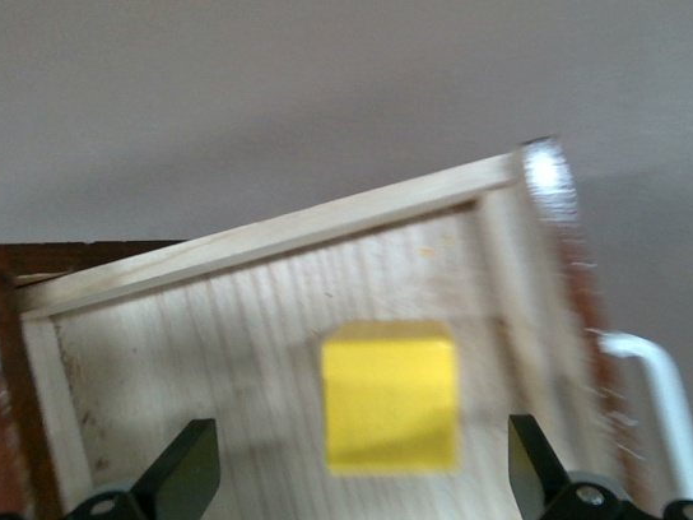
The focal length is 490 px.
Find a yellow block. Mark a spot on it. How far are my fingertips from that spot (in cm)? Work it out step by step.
Where the fingertips would meet: pixel (364, 426), depth ≈ 16.4 cm
Yellow block: pixel (389, 371), depth ≈ 19.2 cm
Forward = object depth - fingertip depth = 19.2 - 16.4 = 2.8 cm
Right of the fingertips ≈ 0.8 cm
Down from the fingertips ≈ -1.1 cm
Total distance = √(forward² + right² + down²) = √(2.8² + 0.8² + (-1.1)²) = 3.1 cm
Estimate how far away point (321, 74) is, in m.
0.345
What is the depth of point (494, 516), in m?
0.226
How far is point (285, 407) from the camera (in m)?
0.233
